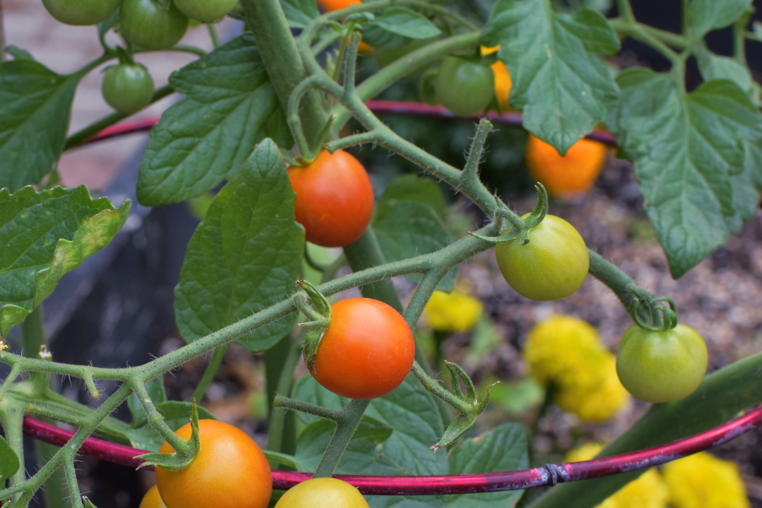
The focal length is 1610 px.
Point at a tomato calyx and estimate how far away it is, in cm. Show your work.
Pixel: (312, 320)
Endpoints: (308, 281), (313, 372)
Apparent size = √((313 − 308)² + (372 − 281)²) = 91 px
True size ≈ 2.4 cm
Distance = focal length × true size ÷ apparent size = 1610 × 2.4 ÷ 91 = 42.5 cm
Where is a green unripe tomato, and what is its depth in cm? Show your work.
Pixel: (545, 261)
Endpoints: (502, 272), (586, 249)
Apparent size = √((586 − 502)² + (272 − 249)²) = 87 px
True size ≈ 2.4 cm
Distance = focal length × true size ÷ apparent size = 1610 × 2.4 ÷ 87 = 44.4 cm
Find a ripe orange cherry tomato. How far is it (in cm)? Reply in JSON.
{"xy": [217, 481], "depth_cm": 41.5}
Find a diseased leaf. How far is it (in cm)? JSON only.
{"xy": [15, 255], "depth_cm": 45.4}
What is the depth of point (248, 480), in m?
0.417
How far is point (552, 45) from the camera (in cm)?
53.8
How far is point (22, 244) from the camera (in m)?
0.453
